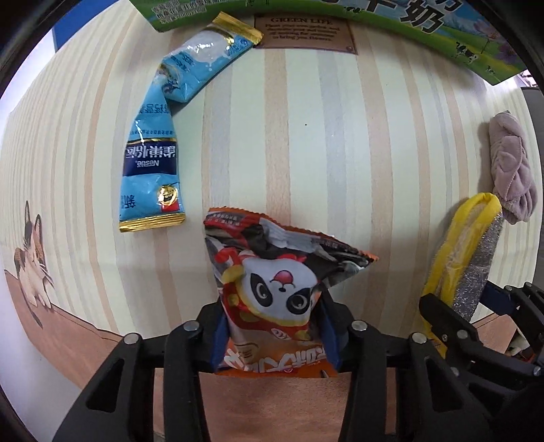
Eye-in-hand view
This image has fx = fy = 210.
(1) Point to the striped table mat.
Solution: <306, 152>
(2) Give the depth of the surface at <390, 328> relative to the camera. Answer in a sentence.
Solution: The surface at <390, 328> sits about 13.4 centimeters away.
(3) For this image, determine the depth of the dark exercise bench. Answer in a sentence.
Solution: I can't see the dark exercise bench here.
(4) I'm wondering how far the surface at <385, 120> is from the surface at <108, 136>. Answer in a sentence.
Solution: It's about 21.1 centimeters.
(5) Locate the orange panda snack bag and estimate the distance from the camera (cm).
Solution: <272, 282>, 8.1 centimeters
